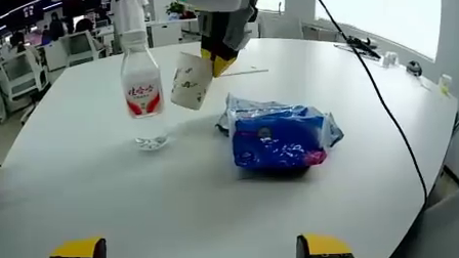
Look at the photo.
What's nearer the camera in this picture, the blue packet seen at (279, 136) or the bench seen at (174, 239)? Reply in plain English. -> Of the bench seen at (174, 239) and the blue packet seen at (279, 136), the one nearer the lens is the bench.
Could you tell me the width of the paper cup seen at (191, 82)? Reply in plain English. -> The physical width of the paper cup seen at (191, 82) comes out to 5.4 cm.
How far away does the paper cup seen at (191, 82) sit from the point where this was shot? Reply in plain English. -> The paper cup seen at (191, 82) is at a depth of 31.1 cm.
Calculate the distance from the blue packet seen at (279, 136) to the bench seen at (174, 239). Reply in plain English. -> The bench seen at (174, 239) lies at a distance from the blue packet seen at (279, 136) of about 18.7 cm.
